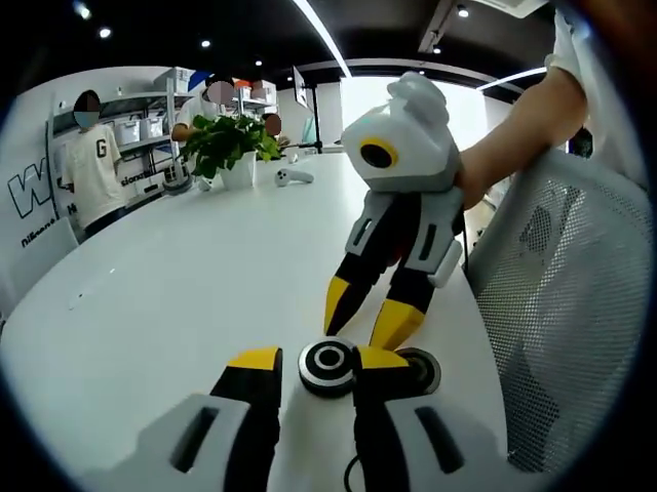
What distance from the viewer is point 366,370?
8.9cm

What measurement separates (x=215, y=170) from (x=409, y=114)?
0.719 m

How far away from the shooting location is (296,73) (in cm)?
152.6

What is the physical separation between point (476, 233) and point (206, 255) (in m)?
2.414

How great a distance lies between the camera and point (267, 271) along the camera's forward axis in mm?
256

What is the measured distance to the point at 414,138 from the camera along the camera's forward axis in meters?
0.112

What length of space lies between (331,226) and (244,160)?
50.6 centimetres

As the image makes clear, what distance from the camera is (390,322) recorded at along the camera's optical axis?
12.5 centimetres

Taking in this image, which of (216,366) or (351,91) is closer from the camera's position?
(216,366)

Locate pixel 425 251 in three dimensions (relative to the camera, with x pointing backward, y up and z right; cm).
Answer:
(-12.9, -0.1, 6.5)

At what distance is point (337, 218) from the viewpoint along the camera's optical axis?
39.2 centimetres

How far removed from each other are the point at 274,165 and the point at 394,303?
4.383 ft

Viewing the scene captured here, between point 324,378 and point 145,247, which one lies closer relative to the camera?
point 324,378

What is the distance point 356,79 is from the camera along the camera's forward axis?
4172 mm

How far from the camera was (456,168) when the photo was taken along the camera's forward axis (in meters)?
0.130

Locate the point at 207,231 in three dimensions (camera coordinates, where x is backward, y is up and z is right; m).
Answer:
(-0.389, 0.037, -0.233)

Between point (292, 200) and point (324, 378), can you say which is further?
point (292, 200)

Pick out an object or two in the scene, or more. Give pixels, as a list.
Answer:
- mesh chair (555, 308)
